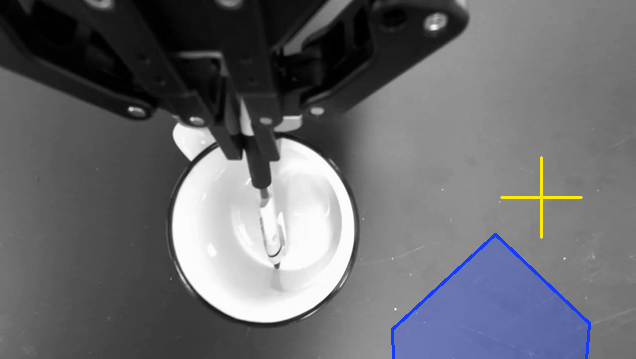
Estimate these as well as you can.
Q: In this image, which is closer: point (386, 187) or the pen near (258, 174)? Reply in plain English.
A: The pen near (258, 174) is closest.
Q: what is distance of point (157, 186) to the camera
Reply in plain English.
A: Approximately 274 millimeters.
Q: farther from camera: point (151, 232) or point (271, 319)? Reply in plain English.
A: point (151, 232)
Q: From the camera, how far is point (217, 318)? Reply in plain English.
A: It's roughly 270 millimeters from the lens.
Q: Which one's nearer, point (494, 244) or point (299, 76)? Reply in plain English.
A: Point (299, 76) is the nearer one.
